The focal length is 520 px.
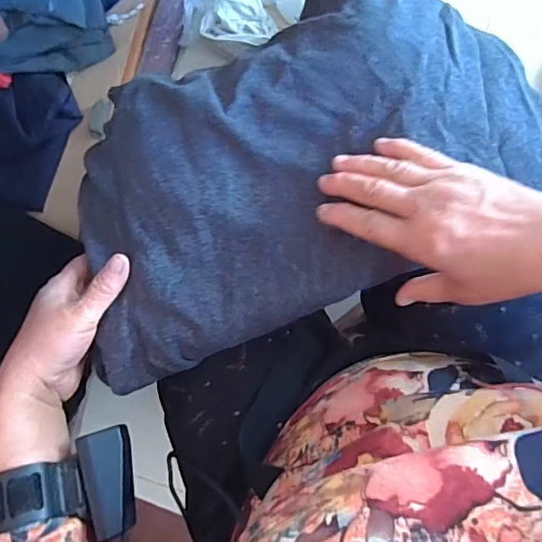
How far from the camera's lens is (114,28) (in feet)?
2.310

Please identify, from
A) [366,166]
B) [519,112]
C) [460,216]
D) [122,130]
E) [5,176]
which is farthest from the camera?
[5,176]

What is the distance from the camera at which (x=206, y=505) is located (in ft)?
1.366

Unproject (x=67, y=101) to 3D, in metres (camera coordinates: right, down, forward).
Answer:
(-0.268, -0.224, 0.689)

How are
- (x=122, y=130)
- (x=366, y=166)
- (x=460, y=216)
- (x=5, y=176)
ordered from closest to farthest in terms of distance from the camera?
(x=460, y=216) < (x=366, y=166) < (x=122, y=130) < (x=5, y=176)

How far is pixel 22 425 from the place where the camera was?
1.165 ft

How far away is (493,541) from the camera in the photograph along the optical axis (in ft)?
0.723

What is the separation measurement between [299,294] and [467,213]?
0.131 metres

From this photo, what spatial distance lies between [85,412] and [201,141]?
673 mm

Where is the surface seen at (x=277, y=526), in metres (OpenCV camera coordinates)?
(0.003, 0.128, 0.263)

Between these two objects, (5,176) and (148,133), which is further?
(5,176)

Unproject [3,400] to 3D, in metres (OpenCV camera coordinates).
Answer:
(-0.180, 0.087, 0.359)

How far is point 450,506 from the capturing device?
0.238 metres

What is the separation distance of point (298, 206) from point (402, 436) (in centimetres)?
17.9

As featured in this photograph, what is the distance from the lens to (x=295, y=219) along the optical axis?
15.33 inches

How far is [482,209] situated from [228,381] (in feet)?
0.756

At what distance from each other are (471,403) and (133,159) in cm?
31.1

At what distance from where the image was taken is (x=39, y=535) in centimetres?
32.8

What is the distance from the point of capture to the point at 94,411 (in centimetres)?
92.0

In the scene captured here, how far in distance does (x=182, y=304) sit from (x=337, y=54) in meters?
0.216

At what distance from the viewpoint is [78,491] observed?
35.6cm

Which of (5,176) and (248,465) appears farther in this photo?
(5,176)

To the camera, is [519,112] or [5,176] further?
[5,176]
